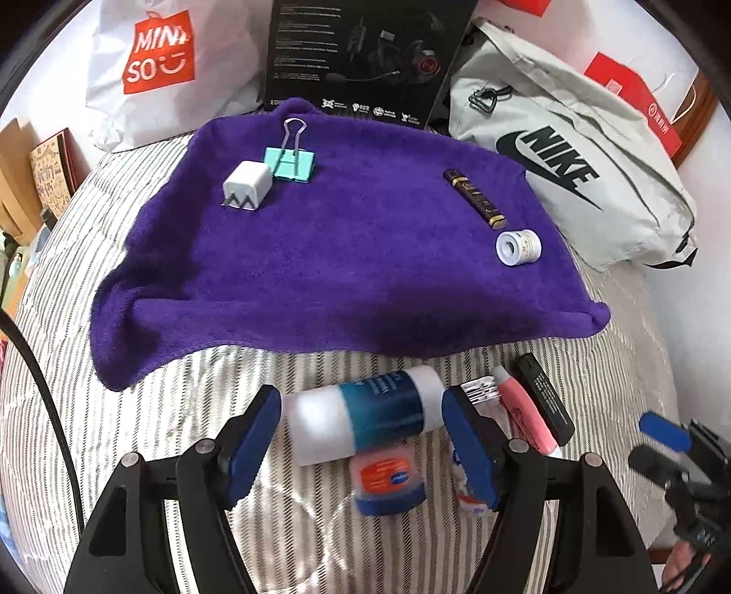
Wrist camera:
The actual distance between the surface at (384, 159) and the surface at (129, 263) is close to 24 centimetres.
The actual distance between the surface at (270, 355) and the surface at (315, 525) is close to 10 centimetres.
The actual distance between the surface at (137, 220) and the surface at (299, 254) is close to 12 centimetres.
